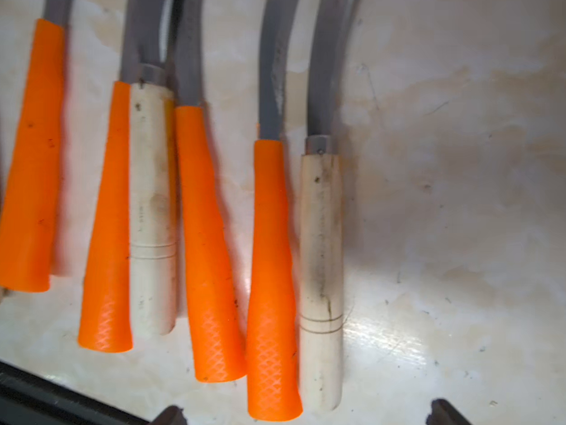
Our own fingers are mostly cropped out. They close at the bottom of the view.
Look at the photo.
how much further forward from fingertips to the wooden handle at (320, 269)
7.4 cm.
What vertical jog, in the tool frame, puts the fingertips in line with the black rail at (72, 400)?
10.0 cm down.
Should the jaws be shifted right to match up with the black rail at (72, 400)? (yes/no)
No.
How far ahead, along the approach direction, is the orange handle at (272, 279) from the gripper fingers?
8.2 cm.
